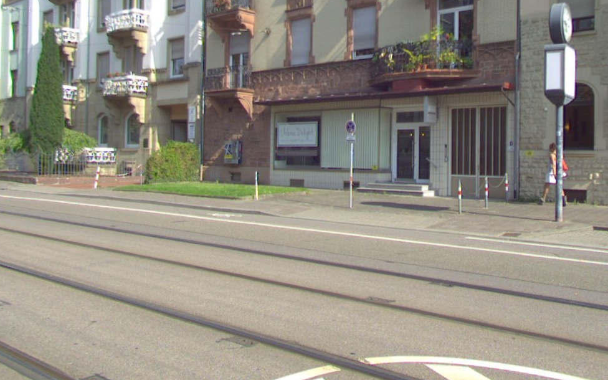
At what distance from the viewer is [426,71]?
813 inches

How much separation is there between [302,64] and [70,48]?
1916 centimetres

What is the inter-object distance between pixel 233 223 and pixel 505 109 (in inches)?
398

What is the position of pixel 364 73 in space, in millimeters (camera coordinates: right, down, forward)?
(2354, -4392, 23733)

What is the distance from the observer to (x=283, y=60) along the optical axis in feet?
87.9

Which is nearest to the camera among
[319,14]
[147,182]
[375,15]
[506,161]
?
[506,161]

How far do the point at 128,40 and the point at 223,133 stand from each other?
9.46 meters

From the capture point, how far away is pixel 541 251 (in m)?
11.0

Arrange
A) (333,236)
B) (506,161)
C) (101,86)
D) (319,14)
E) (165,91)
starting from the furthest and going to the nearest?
(101,86) > (165,91) > (319,14) > (506,161) > (333,236)

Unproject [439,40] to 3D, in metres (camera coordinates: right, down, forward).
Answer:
(4.89, -5.24, 21.85)

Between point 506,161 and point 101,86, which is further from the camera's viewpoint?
point 101,86

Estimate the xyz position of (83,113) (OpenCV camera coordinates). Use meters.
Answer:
(-13.52, -4.60, 38.81)

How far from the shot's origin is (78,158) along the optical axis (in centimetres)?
3483

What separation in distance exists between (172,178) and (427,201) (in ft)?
44.3

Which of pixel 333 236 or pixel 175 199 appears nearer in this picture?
pixel 333 236

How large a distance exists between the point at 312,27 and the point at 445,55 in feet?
23.0

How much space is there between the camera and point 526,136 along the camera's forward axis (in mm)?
19321

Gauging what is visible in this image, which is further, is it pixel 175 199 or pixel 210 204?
pixel 175 199

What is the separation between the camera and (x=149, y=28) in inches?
1308

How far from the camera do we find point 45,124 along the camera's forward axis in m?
30.6

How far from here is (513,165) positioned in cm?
1965

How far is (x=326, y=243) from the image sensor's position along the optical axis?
11211 millimetres

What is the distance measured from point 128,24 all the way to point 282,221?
73.7 ft
